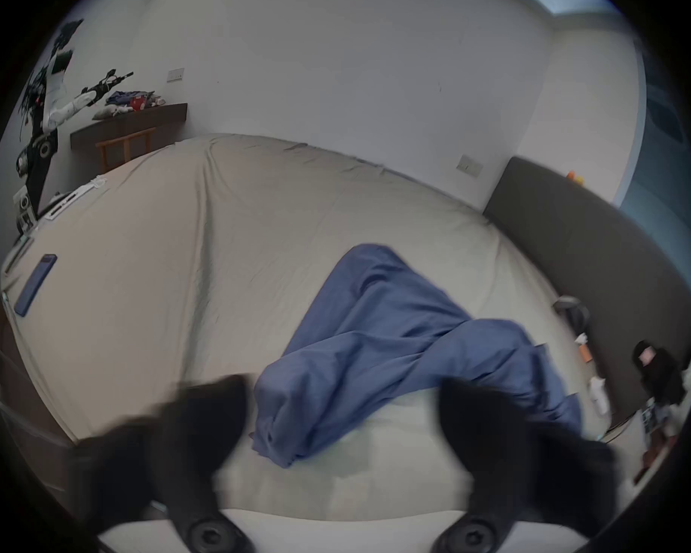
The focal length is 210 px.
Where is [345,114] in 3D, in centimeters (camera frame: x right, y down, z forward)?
(0.0, -95.2, 102.6)

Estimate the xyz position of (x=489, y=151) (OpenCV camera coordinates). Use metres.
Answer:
(0.945, -0.824, 1.047)

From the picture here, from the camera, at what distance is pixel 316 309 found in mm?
280

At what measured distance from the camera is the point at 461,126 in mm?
982

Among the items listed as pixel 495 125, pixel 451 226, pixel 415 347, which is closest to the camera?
pixel 415 347

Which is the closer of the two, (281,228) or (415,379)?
(415,379)

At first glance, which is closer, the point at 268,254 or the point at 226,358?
the point at 226,358

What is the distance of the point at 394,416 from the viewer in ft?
0.639

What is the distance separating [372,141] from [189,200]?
1108 mm

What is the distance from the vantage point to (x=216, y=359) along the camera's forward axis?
187 millimetres

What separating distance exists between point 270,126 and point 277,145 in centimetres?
25.7

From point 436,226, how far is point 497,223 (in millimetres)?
813

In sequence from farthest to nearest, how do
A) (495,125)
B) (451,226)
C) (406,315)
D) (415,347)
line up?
(495,125) → (451,226) → (406,315) → (415,347)

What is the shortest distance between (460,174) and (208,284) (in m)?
1.493

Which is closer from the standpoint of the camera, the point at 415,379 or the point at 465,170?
the point at 415,379

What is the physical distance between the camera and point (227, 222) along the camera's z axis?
0.368m

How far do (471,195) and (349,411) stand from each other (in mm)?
1559

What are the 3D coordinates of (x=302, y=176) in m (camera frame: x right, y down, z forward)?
(-0.147, -0.343, 0.676)

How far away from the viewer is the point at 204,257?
11.16 inches

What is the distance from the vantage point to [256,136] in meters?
1.102

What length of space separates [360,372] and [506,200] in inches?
56.30

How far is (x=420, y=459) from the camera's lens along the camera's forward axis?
16.1 cm

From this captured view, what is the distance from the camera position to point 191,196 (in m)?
0.404
